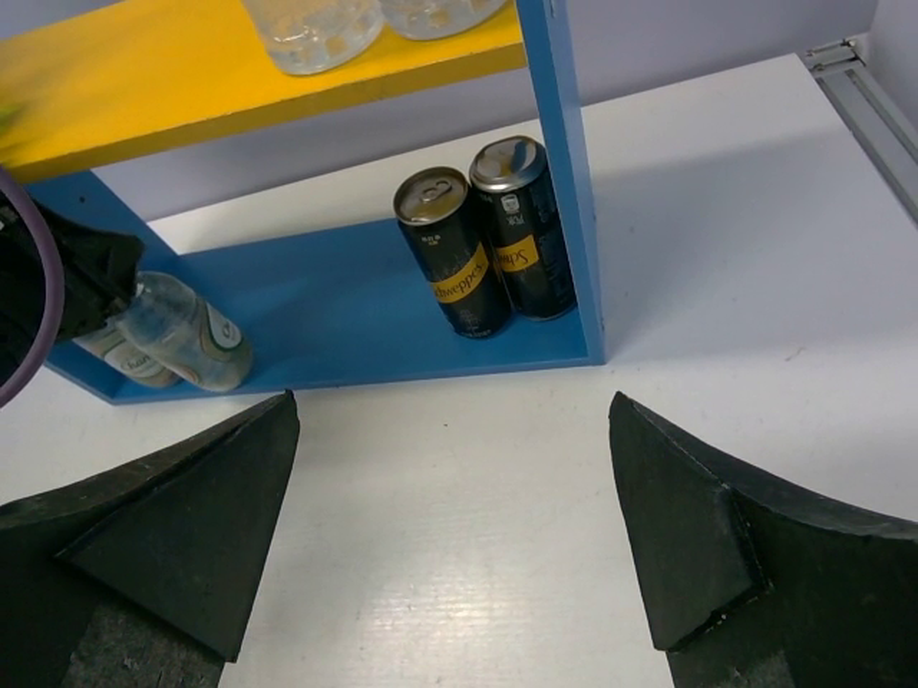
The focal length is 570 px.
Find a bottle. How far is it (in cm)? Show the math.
Position in the image: (169, 323)
Edge pixels: (165, 364), (207, 302)
Size in pixels = √((207 − 165)² + (364 − 302)²) = 75 px
Real size ≈ 6.4 cm
Distance = focal length × real size ÷ size in pixels = 570 × 6.4 ÷ 75 = 48.6 cm
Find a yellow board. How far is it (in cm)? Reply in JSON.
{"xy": [125, 79], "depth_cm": 33.1}
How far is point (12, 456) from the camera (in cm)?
57.8
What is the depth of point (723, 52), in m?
0.602
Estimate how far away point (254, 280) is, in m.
0.610
